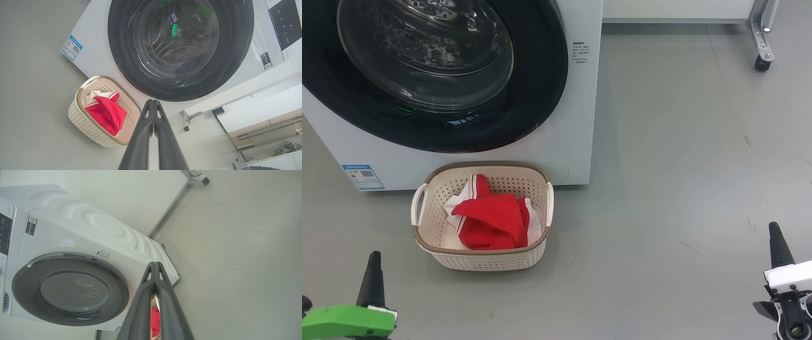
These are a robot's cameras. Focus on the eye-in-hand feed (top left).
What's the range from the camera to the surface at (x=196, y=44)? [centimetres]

about 40.7 centimetres

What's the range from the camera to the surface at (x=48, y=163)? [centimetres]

about 31.9 centimetres

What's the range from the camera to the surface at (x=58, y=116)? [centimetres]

about 38.8 centimetres

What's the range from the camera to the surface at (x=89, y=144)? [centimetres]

about 44.2 centimetres

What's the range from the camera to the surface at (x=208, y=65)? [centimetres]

about 40.6 centimetres

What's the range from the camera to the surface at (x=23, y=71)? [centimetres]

about 34.6 centimetres

